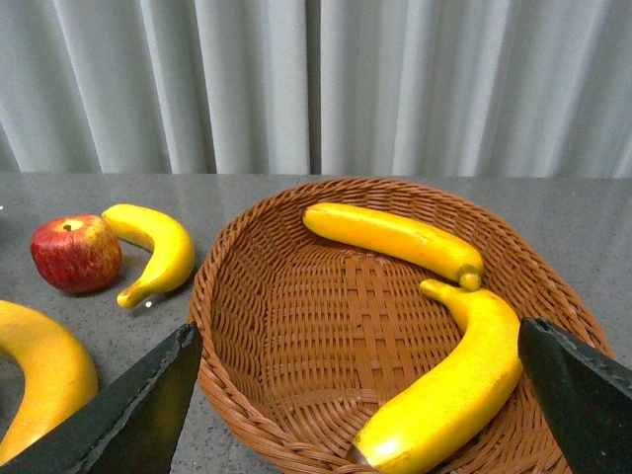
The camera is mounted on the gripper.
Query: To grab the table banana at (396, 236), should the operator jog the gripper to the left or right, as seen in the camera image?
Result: Right.
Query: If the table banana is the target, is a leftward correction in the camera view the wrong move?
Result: Yes.
